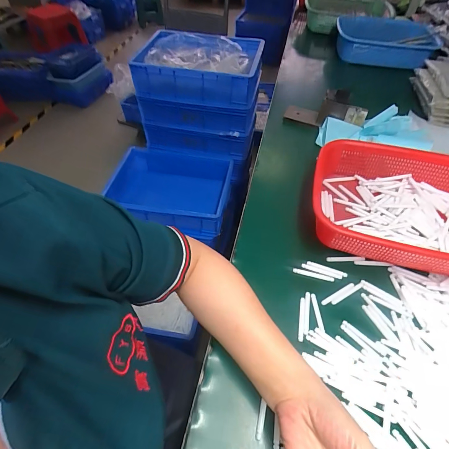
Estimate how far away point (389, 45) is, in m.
0.864
